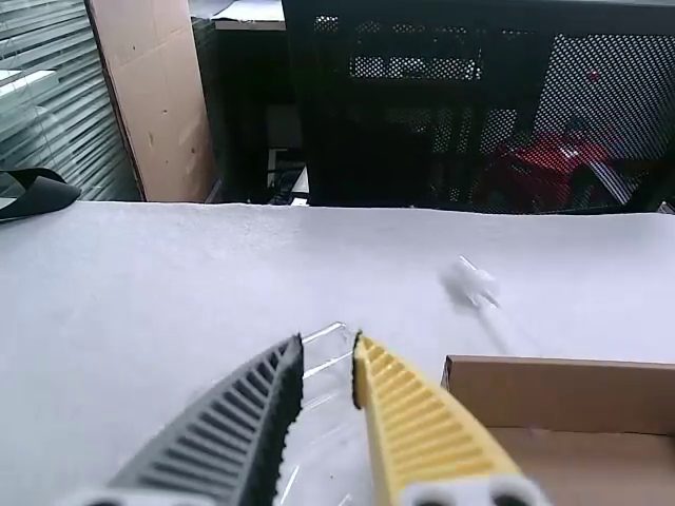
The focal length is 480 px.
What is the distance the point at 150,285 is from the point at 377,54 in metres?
0.31

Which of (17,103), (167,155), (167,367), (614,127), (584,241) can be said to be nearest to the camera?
(167,367)

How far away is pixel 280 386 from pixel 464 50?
0.45 m

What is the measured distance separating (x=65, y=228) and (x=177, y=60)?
0.78 metres

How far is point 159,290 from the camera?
0.36 meters

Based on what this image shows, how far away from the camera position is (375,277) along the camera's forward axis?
0.37 metres

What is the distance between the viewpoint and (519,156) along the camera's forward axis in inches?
22.06

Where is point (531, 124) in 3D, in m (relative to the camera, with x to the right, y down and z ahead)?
(0.214, -0.142, 0.530)

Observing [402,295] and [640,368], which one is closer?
[640,368]

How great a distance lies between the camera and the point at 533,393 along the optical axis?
244mm

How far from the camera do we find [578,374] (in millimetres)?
236

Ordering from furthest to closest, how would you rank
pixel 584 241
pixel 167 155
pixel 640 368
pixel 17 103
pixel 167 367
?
pixel 167 155
pixel 17 103
pixel 584 241
pixel 167 367
pixel 640 368

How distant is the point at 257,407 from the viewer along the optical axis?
10.0 centimetres

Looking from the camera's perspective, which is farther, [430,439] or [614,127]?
[614,127]

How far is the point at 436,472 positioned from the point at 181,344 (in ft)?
0.84

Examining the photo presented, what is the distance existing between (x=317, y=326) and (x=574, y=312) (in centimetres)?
18.4

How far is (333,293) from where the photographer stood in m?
0.35

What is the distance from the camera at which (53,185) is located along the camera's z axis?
44.2 cm

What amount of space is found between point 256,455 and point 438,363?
0.23m

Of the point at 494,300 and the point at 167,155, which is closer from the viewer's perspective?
the point at 494,300

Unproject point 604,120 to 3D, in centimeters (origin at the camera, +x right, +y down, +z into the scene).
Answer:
(28.9, -14.4, 51.8)

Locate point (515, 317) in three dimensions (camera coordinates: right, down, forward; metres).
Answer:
(0.125, 0.046, 0.336)

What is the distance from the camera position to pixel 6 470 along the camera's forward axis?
9.42 inches
